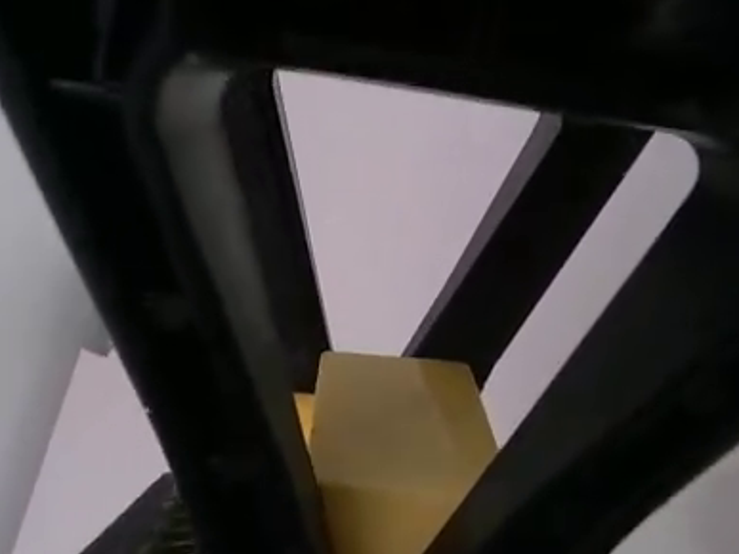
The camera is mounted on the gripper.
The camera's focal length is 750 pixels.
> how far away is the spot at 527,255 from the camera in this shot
0.097 meters.
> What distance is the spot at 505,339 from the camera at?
0.101 meters.
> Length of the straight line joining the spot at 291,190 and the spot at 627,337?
0.048 meters.
